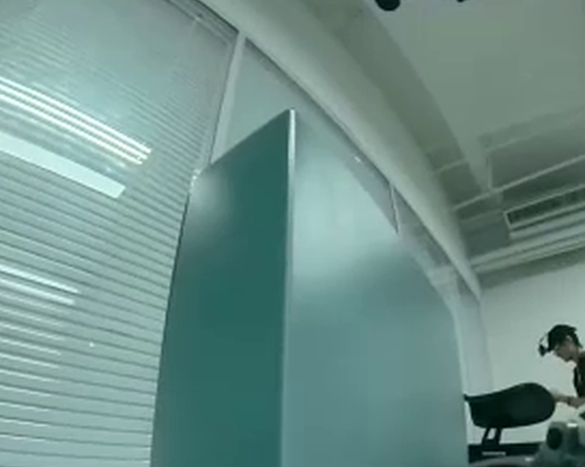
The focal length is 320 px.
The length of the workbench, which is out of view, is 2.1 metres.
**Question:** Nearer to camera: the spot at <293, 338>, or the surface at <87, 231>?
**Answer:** the spot at <293, 338>

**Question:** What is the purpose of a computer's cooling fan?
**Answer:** A cooling fan moves air through a computer to carry heat away from its components.

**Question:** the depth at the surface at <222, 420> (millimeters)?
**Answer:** 58mm

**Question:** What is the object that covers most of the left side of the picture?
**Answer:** It is a set of horizontal window blinds.

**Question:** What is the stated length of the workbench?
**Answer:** The stated length of the workbench is 2.1 metres.

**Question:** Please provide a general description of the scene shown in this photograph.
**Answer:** The photograph shows an indoor room viewed from a low, tilted angle, with a tall, smooth, teal-toned boxlike object dominating the centre. Horizontal blinds with bright reflections cover the left side, and a pale ceiling with exposed fittings is visible at the upper right. A person wearing dark headgear is partly visible at the right edge, near what appears to be a dark chair.

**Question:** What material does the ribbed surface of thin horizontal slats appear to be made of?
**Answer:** The slats appear to be made of thin metal or plastic.

